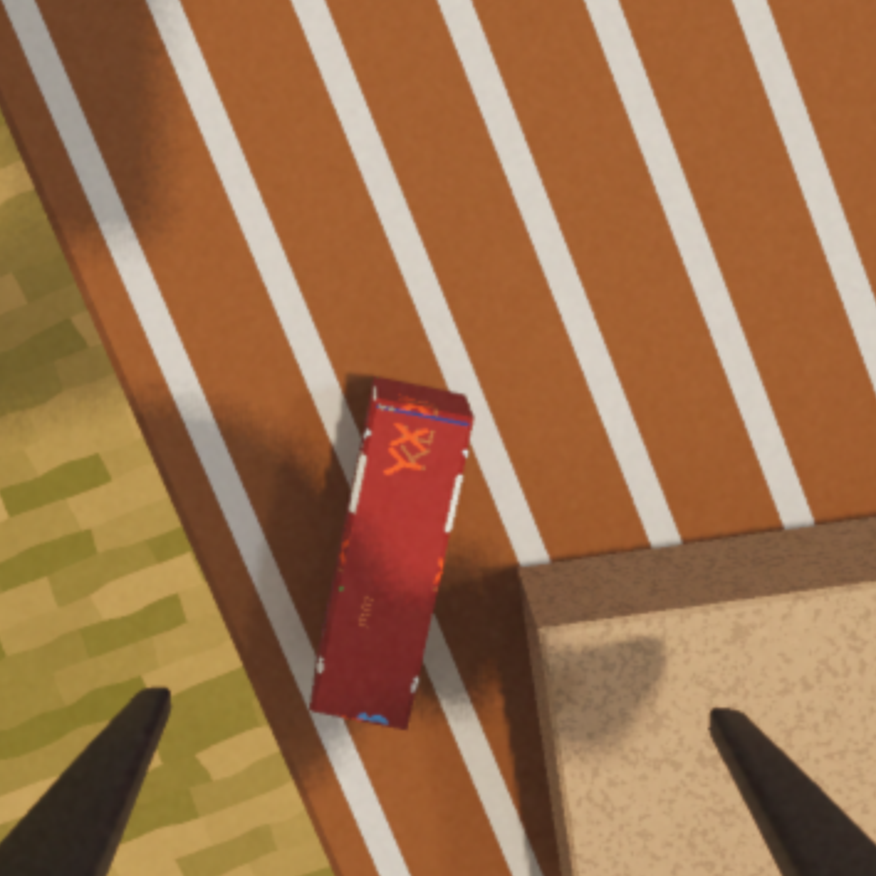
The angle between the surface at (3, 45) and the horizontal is 0°.
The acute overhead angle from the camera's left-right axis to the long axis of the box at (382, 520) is 78°.
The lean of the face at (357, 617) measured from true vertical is 90°.
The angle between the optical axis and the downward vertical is 12°.
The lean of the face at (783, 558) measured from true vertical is 0°.
